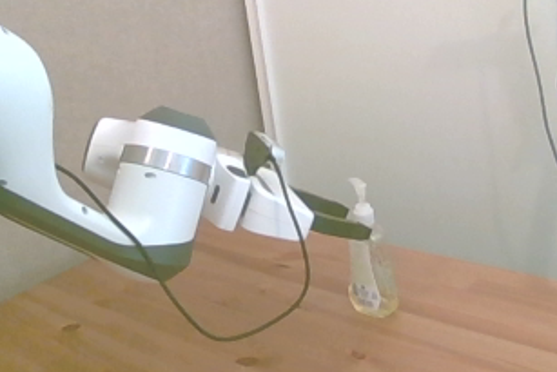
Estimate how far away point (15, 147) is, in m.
0.578
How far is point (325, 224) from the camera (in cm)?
86.3
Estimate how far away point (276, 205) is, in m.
0.798
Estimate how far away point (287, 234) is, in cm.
80.6
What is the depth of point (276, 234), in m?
0.803
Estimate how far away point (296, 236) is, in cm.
80.8
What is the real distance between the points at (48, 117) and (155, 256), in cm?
18.4
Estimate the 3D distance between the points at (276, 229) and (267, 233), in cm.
1.1
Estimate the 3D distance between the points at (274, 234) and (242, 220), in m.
0.041
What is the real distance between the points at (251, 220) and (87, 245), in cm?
19.7
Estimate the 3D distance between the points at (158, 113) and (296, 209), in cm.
18.7
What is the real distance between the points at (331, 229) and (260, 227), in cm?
10.7
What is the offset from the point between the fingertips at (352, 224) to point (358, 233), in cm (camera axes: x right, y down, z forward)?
0.4, 0.5, -4.9
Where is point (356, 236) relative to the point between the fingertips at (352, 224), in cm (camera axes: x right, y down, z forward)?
0.1, 0.9, -4.9
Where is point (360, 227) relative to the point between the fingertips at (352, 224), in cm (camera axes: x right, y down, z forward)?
0.6, -0.2, -5.0
